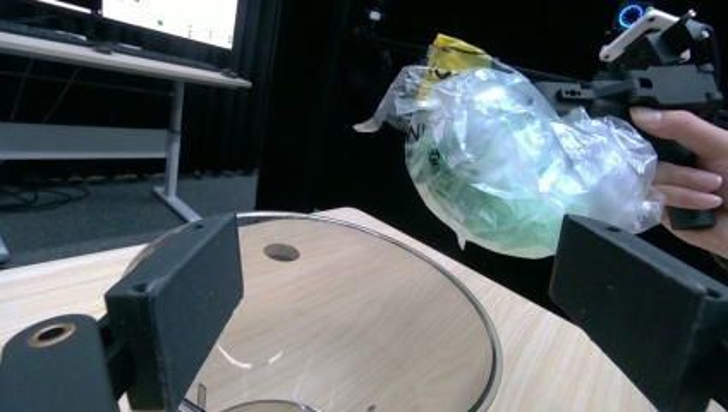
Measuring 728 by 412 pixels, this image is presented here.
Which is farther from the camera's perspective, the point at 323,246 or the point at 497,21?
the point at 497,21

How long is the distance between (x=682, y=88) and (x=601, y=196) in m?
0.15

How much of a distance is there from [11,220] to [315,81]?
4.596ft

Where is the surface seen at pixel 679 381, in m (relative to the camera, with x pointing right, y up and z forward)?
(0.059, -0.033, 0.069)

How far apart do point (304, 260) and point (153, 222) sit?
6.166 ft

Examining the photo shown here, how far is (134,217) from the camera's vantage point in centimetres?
183.1

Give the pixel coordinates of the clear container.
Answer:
(344, 328)

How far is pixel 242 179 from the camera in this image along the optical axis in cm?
269.2

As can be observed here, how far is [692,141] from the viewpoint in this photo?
245 millimetres

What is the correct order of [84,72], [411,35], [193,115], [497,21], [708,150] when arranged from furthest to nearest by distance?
[193,115] > [84,72] > [411,35] > [497,21] > [708,150]

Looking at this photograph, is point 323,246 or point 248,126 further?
point 248,126

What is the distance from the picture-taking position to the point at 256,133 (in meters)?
2.67

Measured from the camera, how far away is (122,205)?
1.91m

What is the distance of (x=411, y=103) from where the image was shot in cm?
25.4

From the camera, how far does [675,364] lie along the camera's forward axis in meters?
0.07

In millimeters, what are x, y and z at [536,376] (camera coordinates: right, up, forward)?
(187, -185, 402)

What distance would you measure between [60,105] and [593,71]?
7.097 feet

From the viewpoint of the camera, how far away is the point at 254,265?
228 mm
